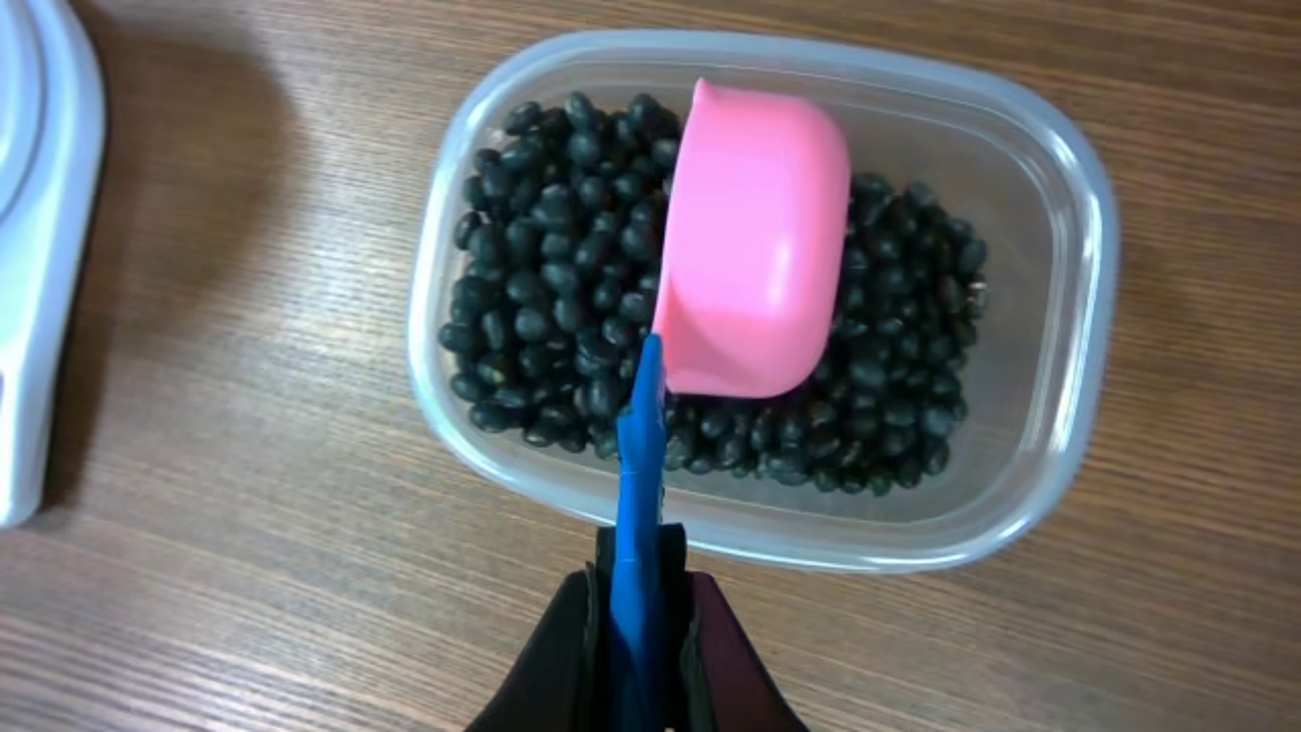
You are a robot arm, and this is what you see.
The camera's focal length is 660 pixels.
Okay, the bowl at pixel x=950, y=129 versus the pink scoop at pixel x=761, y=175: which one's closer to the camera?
pink scoop
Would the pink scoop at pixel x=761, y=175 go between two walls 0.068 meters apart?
yes
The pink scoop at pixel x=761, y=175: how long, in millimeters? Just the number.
66
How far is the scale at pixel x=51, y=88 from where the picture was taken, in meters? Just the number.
0.238
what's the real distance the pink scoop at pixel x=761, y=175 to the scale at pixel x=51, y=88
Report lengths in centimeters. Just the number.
26.9
